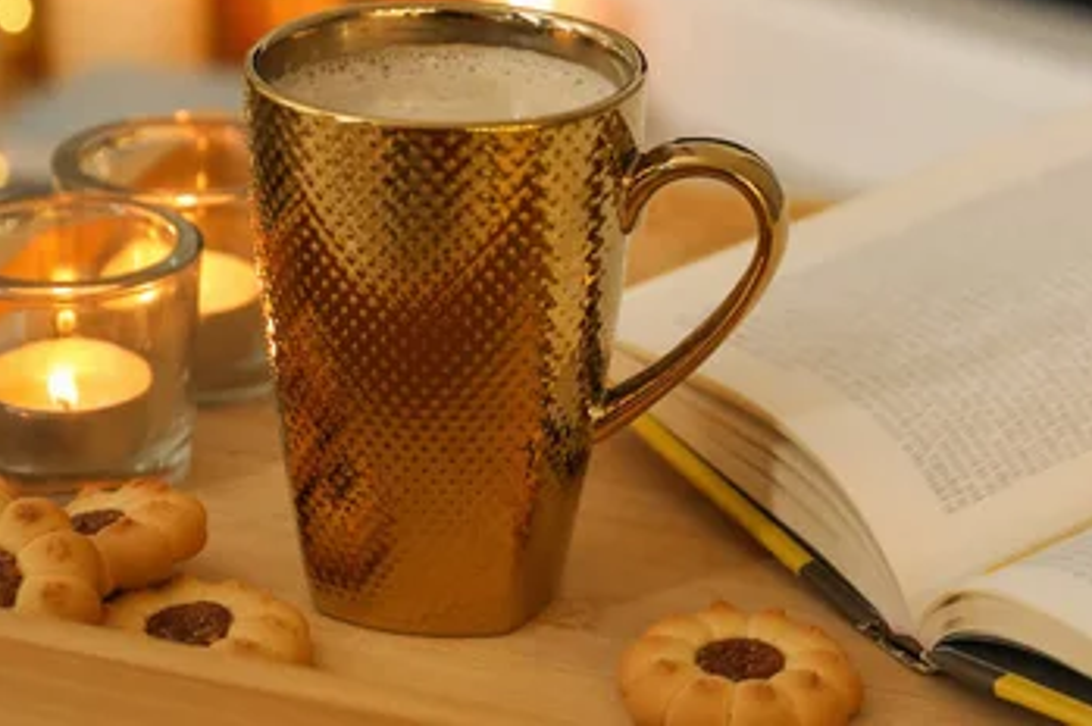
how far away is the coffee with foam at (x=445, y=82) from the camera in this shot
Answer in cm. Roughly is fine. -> Estimated at 79 centimeters.
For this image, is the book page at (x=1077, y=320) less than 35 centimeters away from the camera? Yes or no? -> no
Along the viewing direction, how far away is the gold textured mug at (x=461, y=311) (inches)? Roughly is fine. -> About 29 inches from the camera.
